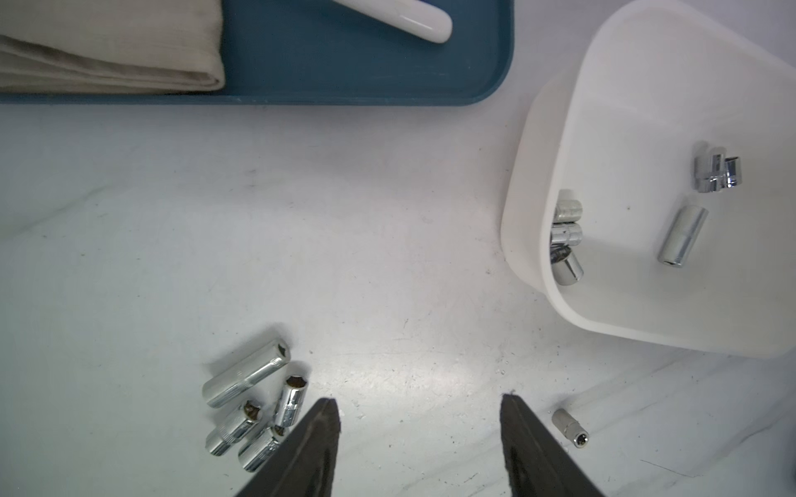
- can u tell if the dark-blue tray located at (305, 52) is left or right of gripper
- left
- Where does the thin socket located at (241, 377) sit laterally compared with the fingertips?
- left 10.0 centimetres
- If I'm looking through this camera, how far away is the dark-blue tray?
- 15.9 centimetres
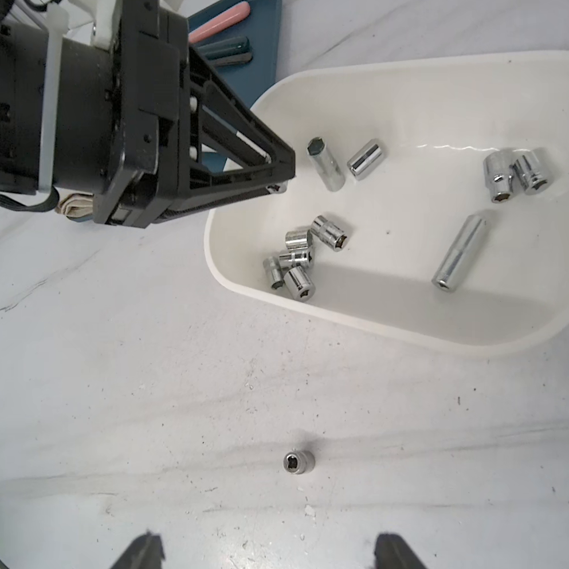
- can u tell if the steel socket located at (318, 150) is left or right of gripper
- right
- If I'm looking through this camera, how far away is the steel socket located at (318, 150)?
- 29.2 centimetres
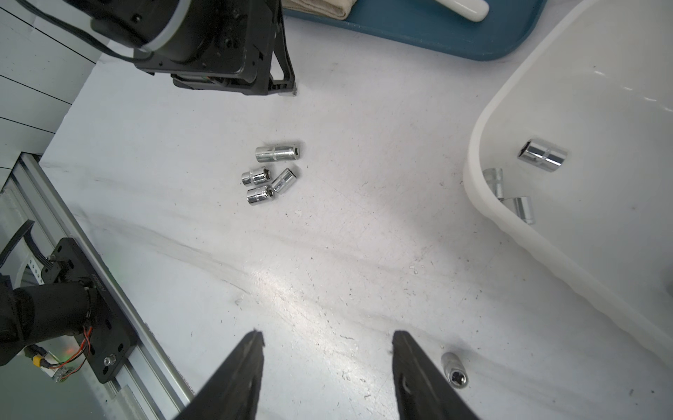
- can u tell if the small socket located at (256, 177) is left or right of gripper
- left
- If I'm looking through this camera, how far away is the small socket located at (256, 177)?
- 26.2 centimetres
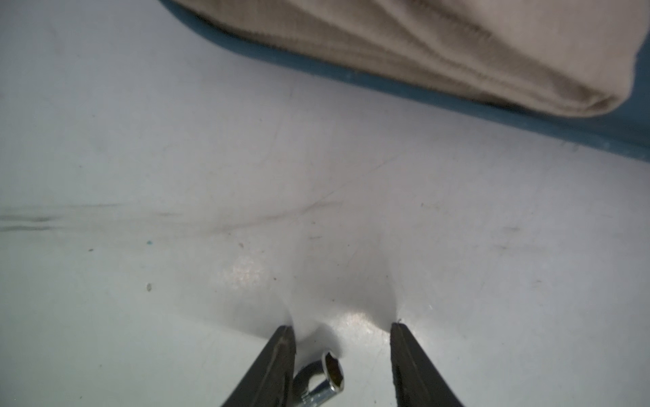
- can u tell if the cloth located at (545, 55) is left or right of gripper
- right
- If I'm looking through this camera, how far away is the cloth?
- 5.3 centimetres
